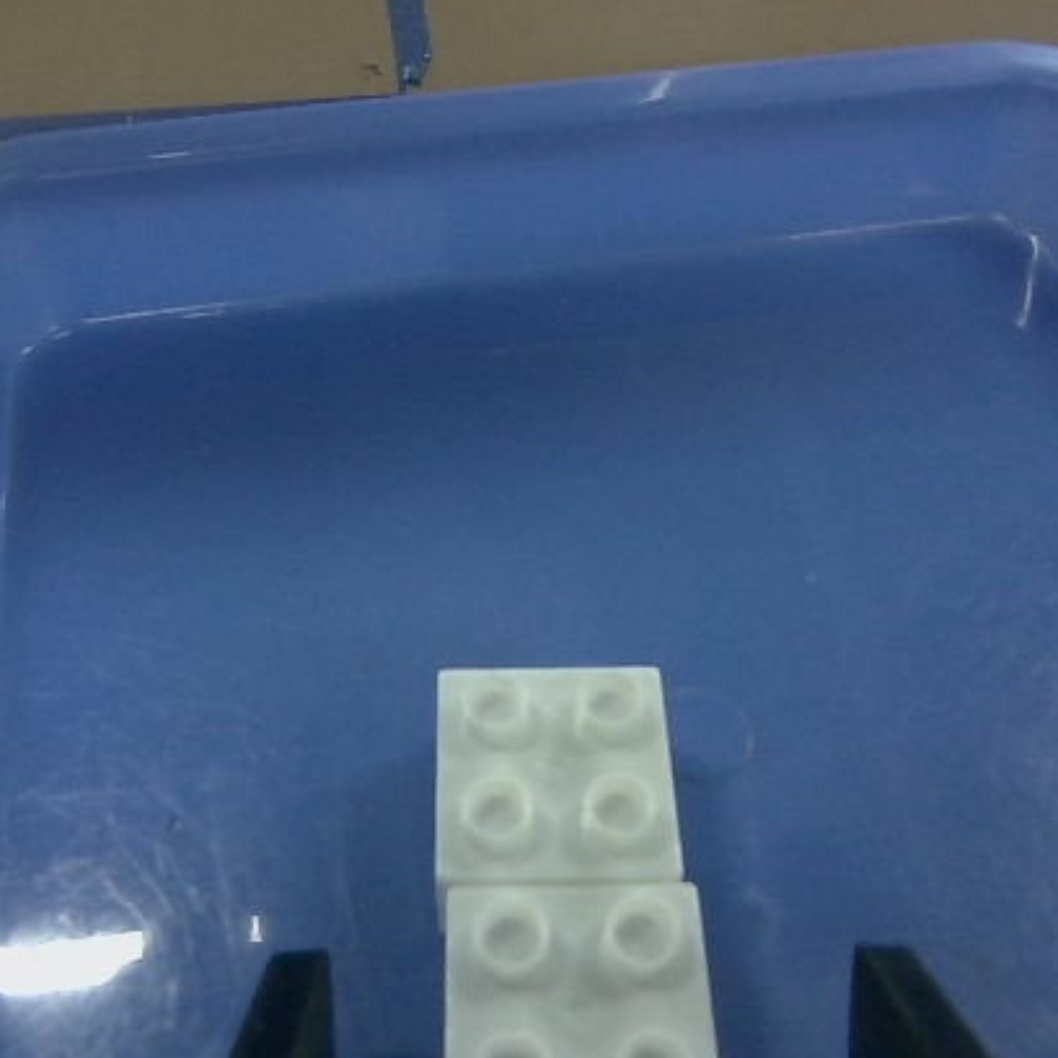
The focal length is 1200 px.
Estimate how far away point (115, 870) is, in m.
0.174
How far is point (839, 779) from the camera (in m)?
0.184
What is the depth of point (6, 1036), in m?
0.160
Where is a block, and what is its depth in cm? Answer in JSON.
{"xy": [578, 1017], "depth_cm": 14.3}
